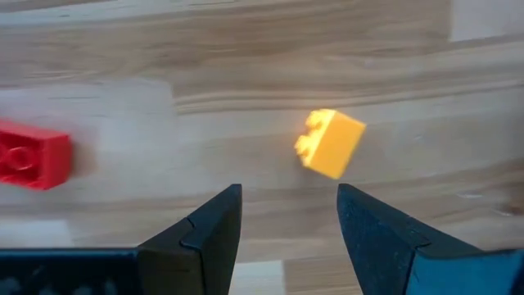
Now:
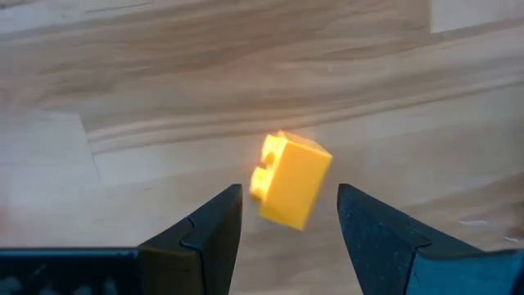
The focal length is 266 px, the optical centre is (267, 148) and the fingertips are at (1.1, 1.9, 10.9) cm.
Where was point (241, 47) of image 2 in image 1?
[301, 40]
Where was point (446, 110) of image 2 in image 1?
[459, 103]
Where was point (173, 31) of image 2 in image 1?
[251, 24]
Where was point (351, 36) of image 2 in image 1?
[387, 39]
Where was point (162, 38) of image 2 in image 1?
[242, 29]
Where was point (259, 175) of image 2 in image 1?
[303, 141]
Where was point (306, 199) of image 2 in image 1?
[340, 160]
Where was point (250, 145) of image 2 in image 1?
[298, 117]
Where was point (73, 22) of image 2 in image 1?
[178, 11]
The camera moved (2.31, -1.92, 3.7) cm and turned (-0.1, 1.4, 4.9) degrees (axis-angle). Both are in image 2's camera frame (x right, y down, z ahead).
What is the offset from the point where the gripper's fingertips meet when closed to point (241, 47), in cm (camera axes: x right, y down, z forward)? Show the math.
Match in image 1: (301, 40)
Lens distortion: small
Without the rotation = (301, 40) rotated by (0.1, -1.4, -4.9) degrees = (285, 37)
Parallax in x = 285 − 241 = 44 px
Pixels from centre = 285 − 267 = 18 px
Depth = (focal length × move right − pixels from centre × move ahead) ÷ parallax = (266 × 2.31 − 18 × 3.7) ÷ 44 = (614.46 − 66.6) ÷ 44 = 547.86 ÷ 44 = 12.5 cm
Right of the camera = (x − centre x) × depth ÷ focal length = (241 − 267) × 12.5 ÷ 266 = -1.2 cm
Down from the camera = (y − centre y) × depth ÷ focal length = (47 − 148) × 12.5 ÷ 266 = -4.7 cm
Offset = (right, down, depth) − fingertips = (-1.2, -4.7, 12.5) − (1.1, 1.9, 10.9) = (-2.3, -6.6, 1.6) cm
Would the fingertips close on that exact spot? no
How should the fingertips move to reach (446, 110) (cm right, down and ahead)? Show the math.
Match in image 1: (459, 103)
Lens distortion: small
Without the rotation = (459, 103) rotated by (0.1, -1.4, -4.9) degrees = (445, 88)
Parallax in y = 88 − 110 = -22 px
Pixels from centre = 88 − 148 = -60 px
Depth = (focal length × move down − pixels from centre × move ahead) ÷ parallax = (266 × (-1.92) − (-60) × 3.7) ÷ (-22) = (-510.72 − (-222)) ÷ (-22) = -288.72 ÷ (-22) = 13.1 cm
Right of the camera = (x − centre x) × depth ÷ focal length = (446 − 267) × 13.1 ÷ 266 = 8.8 cm
Down from the camera = (y − centre y) × depth ÷ focal length = (110 − 148) × 13.1 ÷ 266 = -1.9 cm
Offset = (right, down, depth) − fingertips = (8.8, -1.9, 13.1) − (1.1, 1.9, 10.9) = (7.7, -3.8, 2.2) cm
Would the fingertips close on that exact spot? no
